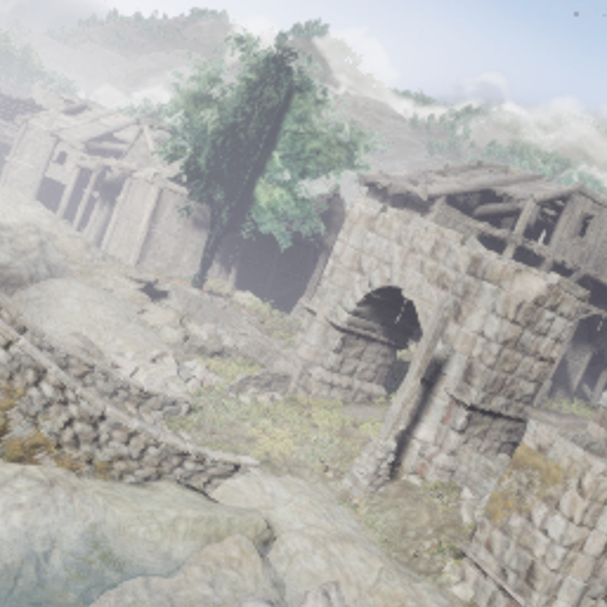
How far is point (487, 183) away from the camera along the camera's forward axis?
32397 mm

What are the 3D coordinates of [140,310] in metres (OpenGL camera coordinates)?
(-6.14, -0.48, -30.32)

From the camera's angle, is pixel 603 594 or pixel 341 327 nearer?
pixel 603 594

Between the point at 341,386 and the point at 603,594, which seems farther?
the point at 341,386

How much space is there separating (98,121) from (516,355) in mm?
47356

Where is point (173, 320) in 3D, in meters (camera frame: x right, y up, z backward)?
(-4.67, -0.80, -28.91)

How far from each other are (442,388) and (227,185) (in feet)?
74.9

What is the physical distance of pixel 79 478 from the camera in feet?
49.2

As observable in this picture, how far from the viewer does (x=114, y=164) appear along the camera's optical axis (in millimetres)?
49079

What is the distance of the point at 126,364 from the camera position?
23631 mm

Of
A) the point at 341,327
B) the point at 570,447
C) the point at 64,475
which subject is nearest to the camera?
the point at 570,447

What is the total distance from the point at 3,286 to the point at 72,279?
2430 millimetres

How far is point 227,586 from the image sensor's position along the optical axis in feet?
42.5

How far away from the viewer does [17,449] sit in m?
14.4

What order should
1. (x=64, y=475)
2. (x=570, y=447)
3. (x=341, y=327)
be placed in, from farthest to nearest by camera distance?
1. (x=341, y=327)
2. (x=64, y=475)
3. (x=570, y=447)

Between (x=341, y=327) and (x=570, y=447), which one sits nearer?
(x=570, y=447)

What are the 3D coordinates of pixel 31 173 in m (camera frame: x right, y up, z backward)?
(-18.69, 8.60, -57.39)

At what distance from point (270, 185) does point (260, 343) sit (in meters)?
14.4

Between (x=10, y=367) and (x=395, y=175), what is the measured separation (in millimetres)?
24812

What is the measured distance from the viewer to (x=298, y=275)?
4836 centimetres

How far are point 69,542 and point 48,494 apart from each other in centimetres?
96

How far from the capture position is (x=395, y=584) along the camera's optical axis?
1398 centimetres

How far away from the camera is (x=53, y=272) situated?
3209 centimetres
